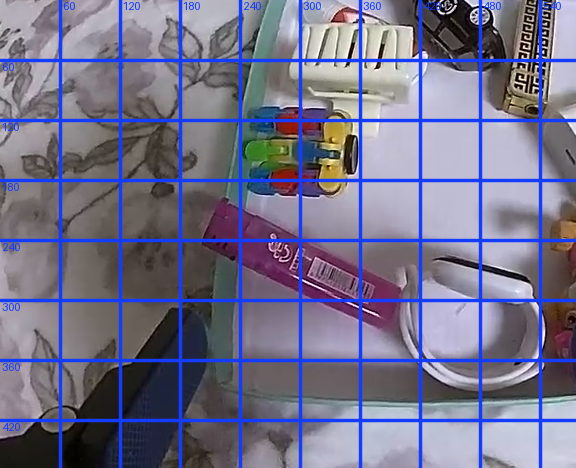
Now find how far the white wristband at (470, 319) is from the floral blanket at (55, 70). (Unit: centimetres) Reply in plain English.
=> It comes to 28.2 cm.
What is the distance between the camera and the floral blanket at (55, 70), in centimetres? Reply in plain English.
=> 29.4 cm, roughly.
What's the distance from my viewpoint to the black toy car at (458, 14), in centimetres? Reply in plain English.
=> It's 21.6 cm away.
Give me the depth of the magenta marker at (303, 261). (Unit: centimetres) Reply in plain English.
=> Roughly 19.0 cm.
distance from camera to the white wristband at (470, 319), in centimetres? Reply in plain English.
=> About 19.6 cm from the camera.
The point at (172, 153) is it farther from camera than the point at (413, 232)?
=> Yes.
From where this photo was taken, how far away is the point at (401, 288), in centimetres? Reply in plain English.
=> Close to 19.9 cm.
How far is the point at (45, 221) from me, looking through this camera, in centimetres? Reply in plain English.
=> Approximately 25.3 cm.
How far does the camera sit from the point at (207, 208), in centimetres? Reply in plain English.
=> The camera is 23.8 cm from the point at (207, 208).
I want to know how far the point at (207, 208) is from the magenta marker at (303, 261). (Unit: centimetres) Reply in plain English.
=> Estimated: 6.8 cm.
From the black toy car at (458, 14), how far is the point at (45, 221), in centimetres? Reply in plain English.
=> It's about 23.7 cm.
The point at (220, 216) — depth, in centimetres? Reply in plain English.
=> Around 18.9 cm.
